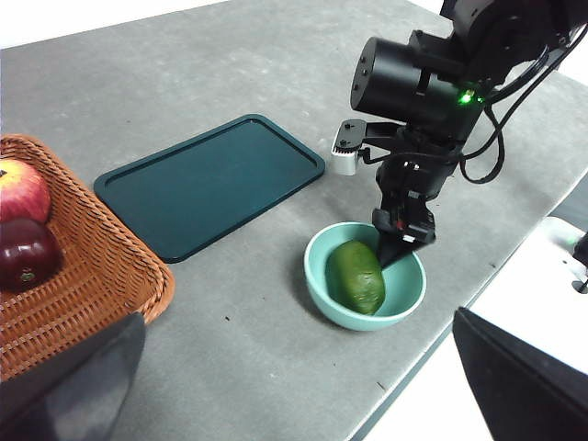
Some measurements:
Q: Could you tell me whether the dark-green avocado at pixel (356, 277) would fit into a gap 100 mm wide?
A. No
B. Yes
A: B. Yes
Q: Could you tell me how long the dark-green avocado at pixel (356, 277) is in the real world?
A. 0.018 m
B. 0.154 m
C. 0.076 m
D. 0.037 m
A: C. 0.076 m
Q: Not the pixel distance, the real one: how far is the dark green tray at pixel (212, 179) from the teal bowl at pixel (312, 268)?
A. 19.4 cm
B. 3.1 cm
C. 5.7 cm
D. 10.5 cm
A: A. 19.4 cm
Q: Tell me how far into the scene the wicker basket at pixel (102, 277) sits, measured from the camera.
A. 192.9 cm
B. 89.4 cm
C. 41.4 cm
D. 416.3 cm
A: C. 41.4 cm
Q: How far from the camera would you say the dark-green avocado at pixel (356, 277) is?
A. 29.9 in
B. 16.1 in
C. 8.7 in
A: B. 16.1 in
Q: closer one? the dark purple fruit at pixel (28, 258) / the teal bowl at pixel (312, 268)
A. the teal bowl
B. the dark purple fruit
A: B. the dark purple fruit
